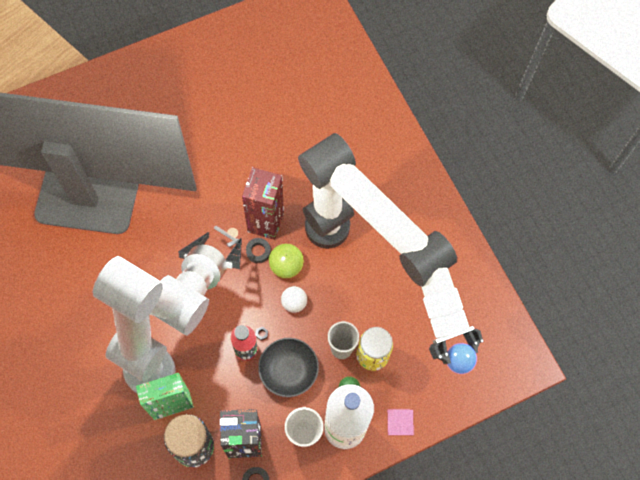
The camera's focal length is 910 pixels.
From where the picture was taken, the spot at pixel (118, 210) is about 2.1 m away.
From the spot at pixel (477, 341) to the jar located at (189, 440) it is 0.6 m.
The distance from the camera to the jar located at (189, 440) is 1.8 m.
The distance between the camera and the ball located at (462, 358) comes out to 1.8 m.
The distance from the camera to the spot at pixel (376, 173) is 2.1 m.
The distance between the lens and the bottle located at (348, 416) is 1.7 m.
The depth of the spot at pixel (94, 208) is 2.1 m.
